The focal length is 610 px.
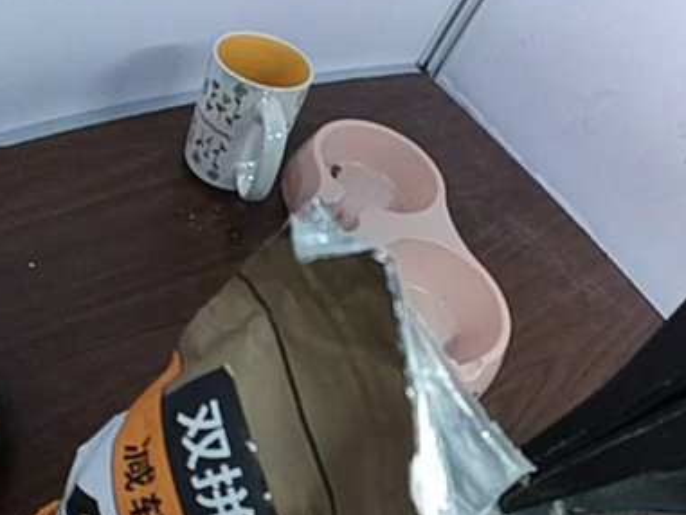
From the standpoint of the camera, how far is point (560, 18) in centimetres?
74.7

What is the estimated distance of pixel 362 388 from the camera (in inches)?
3.59

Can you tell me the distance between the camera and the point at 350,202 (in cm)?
58.9

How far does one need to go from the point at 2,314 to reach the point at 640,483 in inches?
16.32

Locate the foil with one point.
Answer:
(478, 458)

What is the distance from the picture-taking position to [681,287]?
72.4cm

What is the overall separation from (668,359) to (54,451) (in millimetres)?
357

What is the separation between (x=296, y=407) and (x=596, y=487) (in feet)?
0.200

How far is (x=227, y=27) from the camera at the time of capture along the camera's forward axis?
2.013 feet

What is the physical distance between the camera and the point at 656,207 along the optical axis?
0.724 metres

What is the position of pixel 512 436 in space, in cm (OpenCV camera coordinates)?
(14.0, 15.0, 47.8)

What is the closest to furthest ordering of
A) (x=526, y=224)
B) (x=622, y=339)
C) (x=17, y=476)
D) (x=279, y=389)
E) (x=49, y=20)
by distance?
(x=279, y=389) → (x=17, y=476) → (x=49, y=20) → (x=622, y=339) → (x=526, y=224)

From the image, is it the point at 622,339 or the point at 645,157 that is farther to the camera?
the point at 645,157

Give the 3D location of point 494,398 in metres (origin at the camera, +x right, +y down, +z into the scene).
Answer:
(0.129, 0.122, 0.501)

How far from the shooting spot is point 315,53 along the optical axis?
73.8cm

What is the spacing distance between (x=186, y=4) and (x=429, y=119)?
0.353 m

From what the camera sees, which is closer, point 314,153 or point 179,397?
point 179,397

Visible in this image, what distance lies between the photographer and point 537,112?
2.676ft
